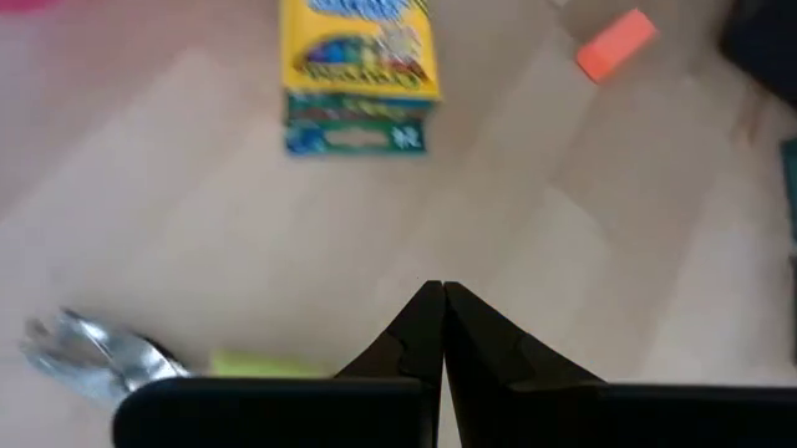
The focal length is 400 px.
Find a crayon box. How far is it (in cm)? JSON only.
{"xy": [359, 62], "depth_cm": 18.7}
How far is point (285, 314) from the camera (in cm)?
17.6
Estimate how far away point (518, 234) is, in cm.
21.3
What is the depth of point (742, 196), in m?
0.259
